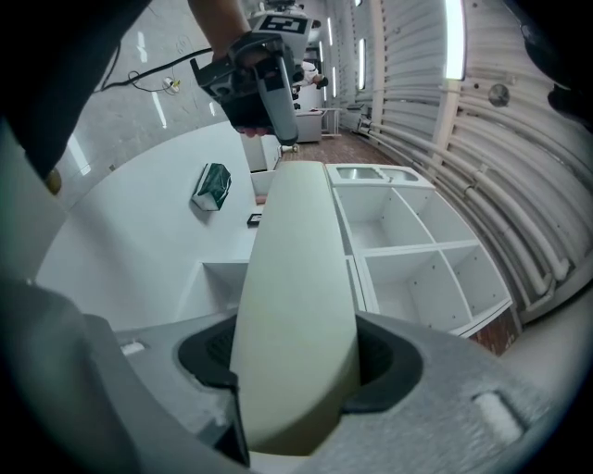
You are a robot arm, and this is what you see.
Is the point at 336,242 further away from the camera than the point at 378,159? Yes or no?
no
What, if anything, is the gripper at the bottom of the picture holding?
It is holding a long, pale cream-coloured object.
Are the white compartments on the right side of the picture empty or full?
Mostly empty
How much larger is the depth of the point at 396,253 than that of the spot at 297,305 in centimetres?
roughly 30.8 centimetres
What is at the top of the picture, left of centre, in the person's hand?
It is a grey and black hand-held gripper device.
